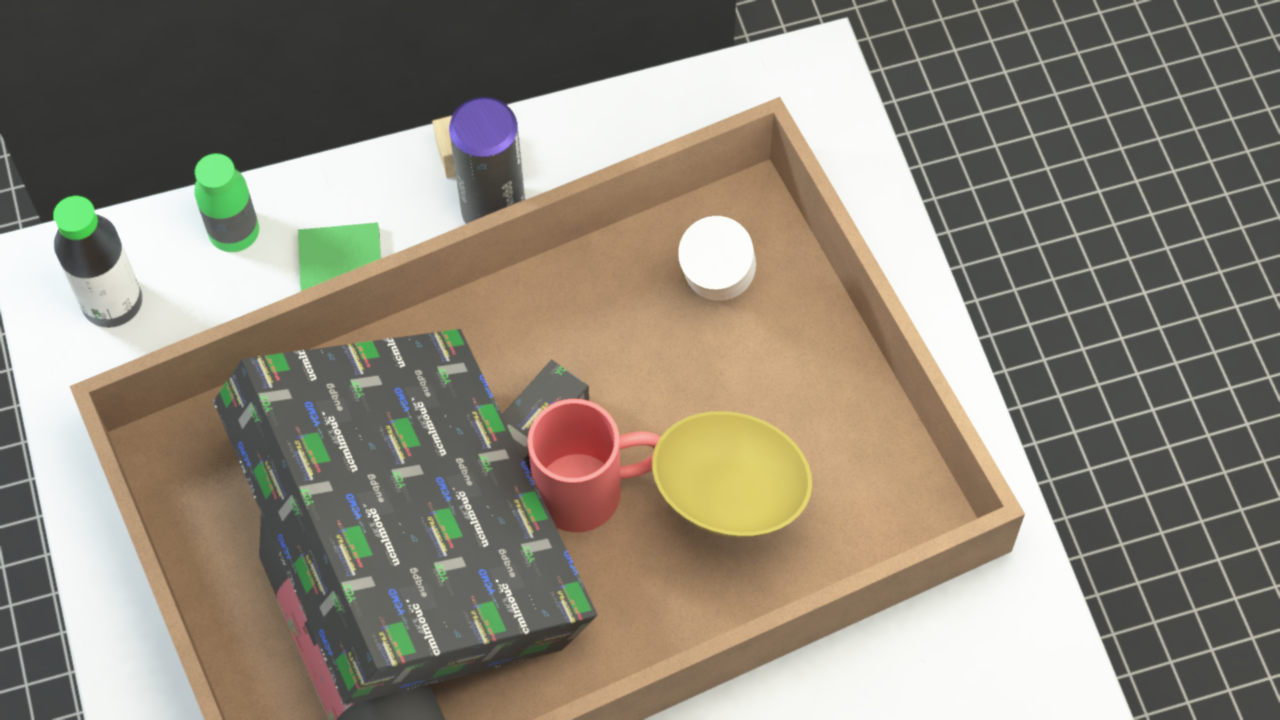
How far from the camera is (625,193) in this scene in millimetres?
1916

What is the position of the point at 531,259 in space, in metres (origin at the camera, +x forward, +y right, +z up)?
(1.935, -0.088, 0.081)

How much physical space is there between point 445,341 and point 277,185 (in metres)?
0.248

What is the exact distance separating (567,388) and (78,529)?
390mm

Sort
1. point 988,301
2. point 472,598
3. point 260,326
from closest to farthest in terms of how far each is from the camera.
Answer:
point 472,598, point 260,326, point 988,301

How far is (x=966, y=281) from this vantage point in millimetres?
2634

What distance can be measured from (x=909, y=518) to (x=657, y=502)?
193mm

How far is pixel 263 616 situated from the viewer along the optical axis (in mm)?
1801

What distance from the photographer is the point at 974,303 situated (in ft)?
8.601

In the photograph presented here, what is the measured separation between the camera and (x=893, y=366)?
6.171 feet

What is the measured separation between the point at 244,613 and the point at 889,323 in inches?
21.17

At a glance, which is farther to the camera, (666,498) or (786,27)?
(786,27)

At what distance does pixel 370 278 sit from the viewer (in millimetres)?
1849

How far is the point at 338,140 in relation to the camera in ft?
8.327

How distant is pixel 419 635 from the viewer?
65.33 inches

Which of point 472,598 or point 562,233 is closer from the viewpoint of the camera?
point 472,598

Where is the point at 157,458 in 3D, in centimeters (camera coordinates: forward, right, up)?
(185.9, -37.4, -7.6)
